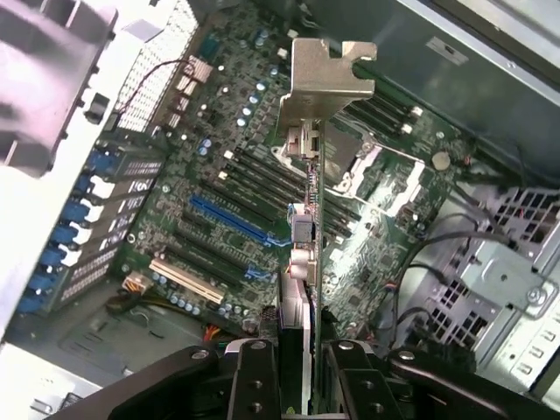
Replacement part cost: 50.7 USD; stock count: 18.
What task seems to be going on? A gripper seems to be installing or removing an expansion card in a computer.
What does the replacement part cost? 50.7 USD
How much farther from the viewer is the spot at x=508, y=289 than pixel x=106, y=377? 5.3 cm
depth of pixel x=381, y=385 8.2 cm
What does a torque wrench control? How tightly a fastener is turned.
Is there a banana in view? No, there isn't.
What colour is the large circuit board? Green.
30 cm — is pixel x=307, y=381 closer than that to the camera? True or false? true
